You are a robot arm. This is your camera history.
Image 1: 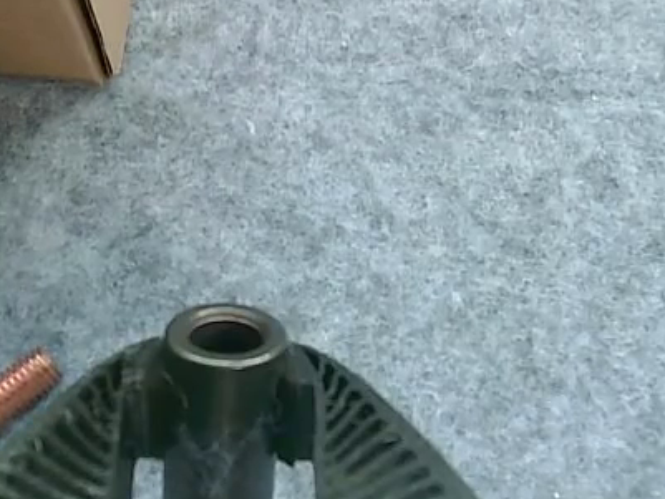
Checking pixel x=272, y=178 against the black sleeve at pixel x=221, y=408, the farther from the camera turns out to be pixel x=272, y=178.
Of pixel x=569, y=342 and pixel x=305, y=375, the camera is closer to pixel x=305, y=375.
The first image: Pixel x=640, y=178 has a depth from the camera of 18.4 cm.
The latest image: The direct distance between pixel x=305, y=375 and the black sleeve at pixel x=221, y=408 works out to 1.4 cm.
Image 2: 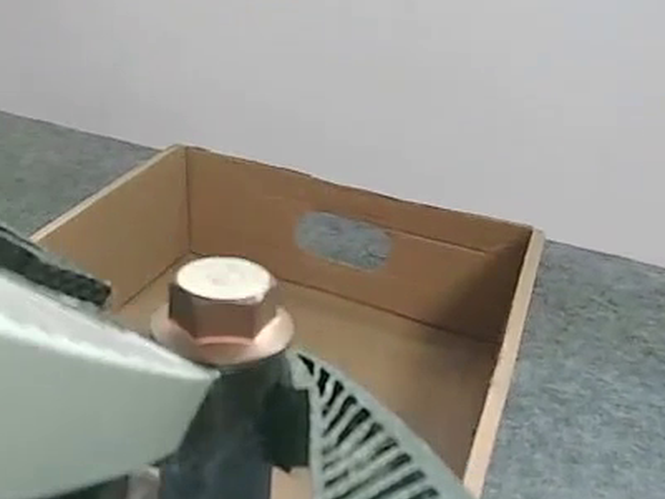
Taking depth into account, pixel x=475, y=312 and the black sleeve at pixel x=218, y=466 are 26.6 cm apart.
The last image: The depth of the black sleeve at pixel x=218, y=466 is 11.2 cm.
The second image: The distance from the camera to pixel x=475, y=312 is 36.4 cm.
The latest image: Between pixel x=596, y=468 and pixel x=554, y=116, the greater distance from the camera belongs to pixel x=554, y=116.
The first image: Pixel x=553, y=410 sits 16.5 cm from the camera.
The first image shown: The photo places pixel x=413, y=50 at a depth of 19.1 cm.
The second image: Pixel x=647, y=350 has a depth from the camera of 39.2 cm.
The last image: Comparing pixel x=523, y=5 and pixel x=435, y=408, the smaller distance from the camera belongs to pixel x=435, y=408.
